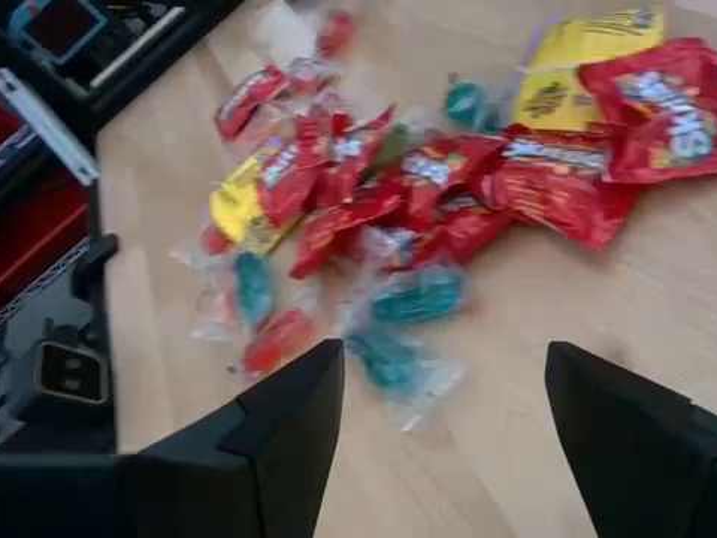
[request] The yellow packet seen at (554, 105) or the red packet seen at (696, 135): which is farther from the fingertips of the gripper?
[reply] The yellow packet.
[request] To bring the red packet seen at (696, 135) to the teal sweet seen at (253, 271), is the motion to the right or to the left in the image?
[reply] Left.
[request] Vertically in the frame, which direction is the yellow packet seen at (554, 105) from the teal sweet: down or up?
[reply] Up.
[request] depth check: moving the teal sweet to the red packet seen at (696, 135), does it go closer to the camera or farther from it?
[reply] Closer.
